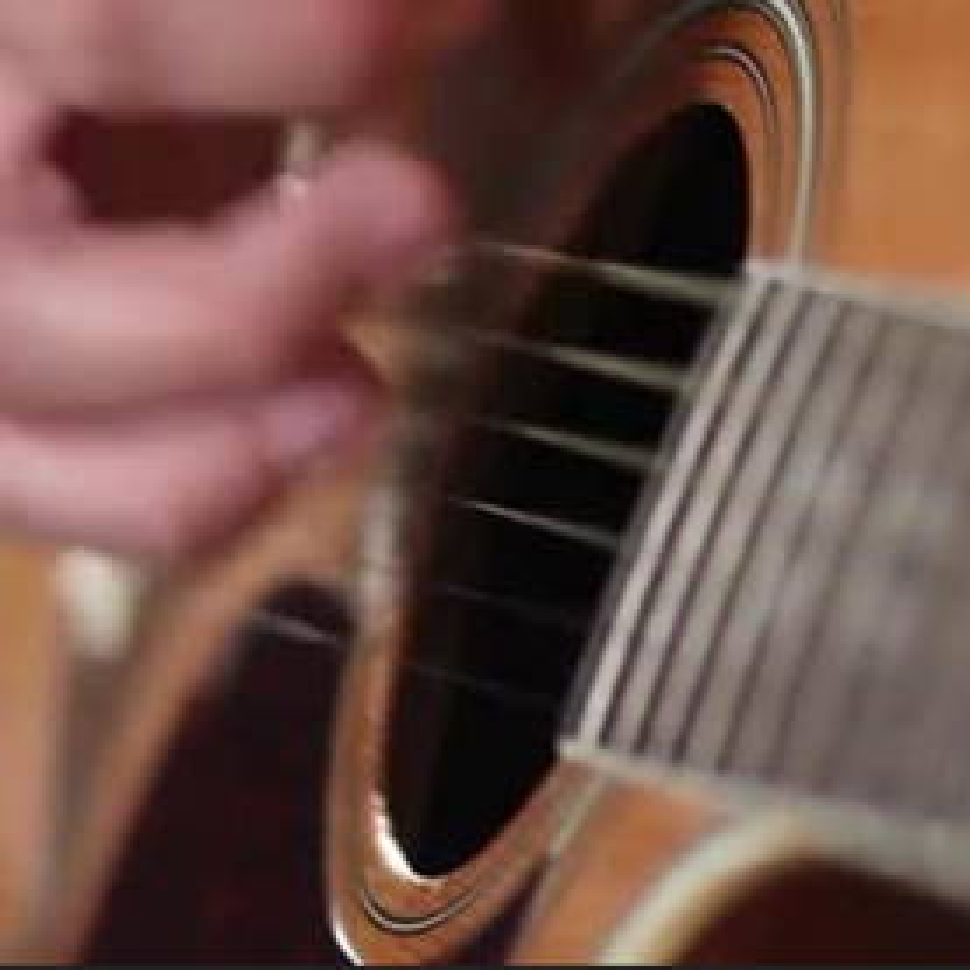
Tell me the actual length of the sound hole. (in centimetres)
around 9.6 centimetres

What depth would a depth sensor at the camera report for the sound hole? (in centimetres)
around 37.7 centimetres

